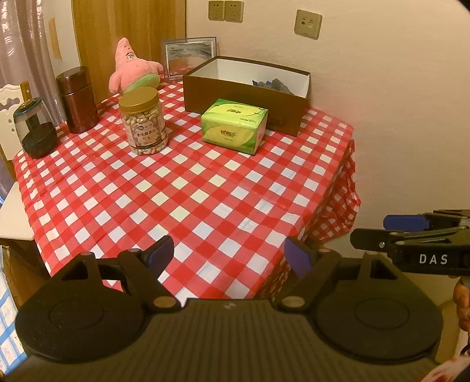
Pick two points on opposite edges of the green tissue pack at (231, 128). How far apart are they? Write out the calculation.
Physical size ≈ 11.3 cm
Edge pixels: (227, 148), (237, 102)
Apparent size = √((237 - 227)² + (148 - 102)²) = 47 px
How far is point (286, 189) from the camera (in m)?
0.44
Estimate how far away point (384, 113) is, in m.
0.54
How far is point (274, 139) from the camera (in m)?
0.55
